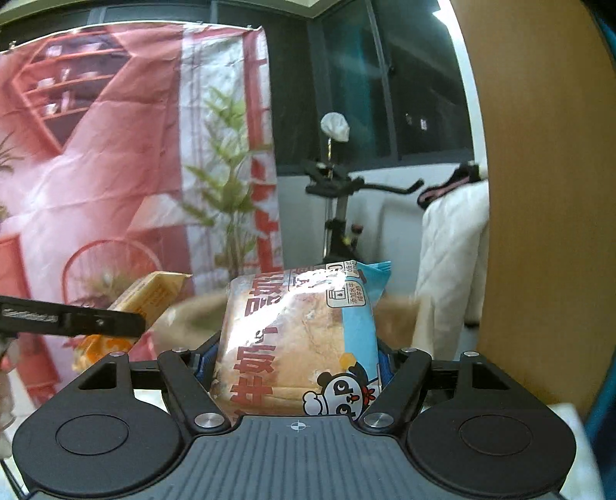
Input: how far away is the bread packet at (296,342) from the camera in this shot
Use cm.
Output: Close to 10.9 centimetres.
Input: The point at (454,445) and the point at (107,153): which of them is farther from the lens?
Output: The point at (107,153).
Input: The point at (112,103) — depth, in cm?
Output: It's 75.6 centimetres away.
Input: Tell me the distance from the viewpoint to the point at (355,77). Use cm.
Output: The camera is 153.4 centimetres from the point at (355,77).
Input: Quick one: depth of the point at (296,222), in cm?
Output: Close to 167.8 centimetres.
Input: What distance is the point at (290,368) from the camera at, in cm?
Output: It's roughly 10.3 centimetres from the lens.
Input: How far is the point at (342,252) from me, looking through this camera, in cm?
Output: Roughly 131.4 centimetres from the viewpoint.
